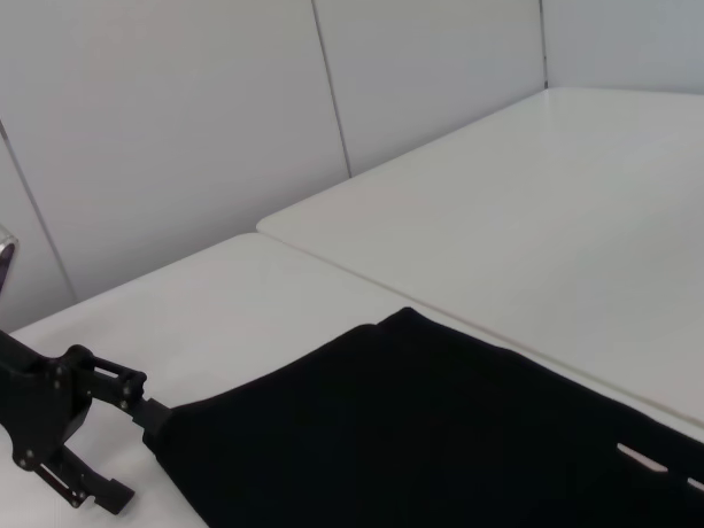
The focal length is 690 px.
1. What depth does the camera see point <489, 4> at? I need it in cm. Digits only.
102.4
2. What depth does the camera see point <227, 70> at? I need it in cm. Digits only.
85.5
3. What depth does the camera see point <510, 300> at? I need it in cm. Digits only.
60.0
4. What depth does the camera see point <173, 70> at? I need it in cm. Digits only.
82.3
5. What depth does the camera see point <392, 412> at? I need it in cm. Digits only.
49.2
6. What depth does the camera see point <649, 506> at? I need it in cm. Digits only.
38.0
7. What distance is point <656, 509> from the camera at? I need it in cm. Digits only.
37.7
